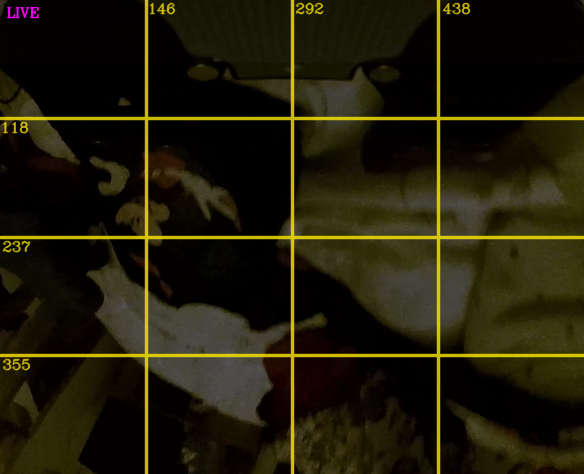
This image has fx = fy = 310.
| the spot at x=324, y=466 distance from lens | 18.7 in |
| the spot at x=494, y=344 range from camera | 5.0 in |
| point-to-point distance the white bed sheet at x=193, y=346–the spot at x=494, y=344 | 30.5 in |
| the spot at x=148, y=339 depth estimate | 31.5 in |
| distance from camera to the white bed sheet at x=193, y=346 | 30.0 in |
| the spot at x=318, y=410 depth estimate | 19.6 in |
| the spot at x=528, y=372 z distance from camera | 4.3 in |
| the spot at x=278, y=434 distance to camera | 21.4 in |
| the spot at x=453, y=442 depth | 10.9 in |
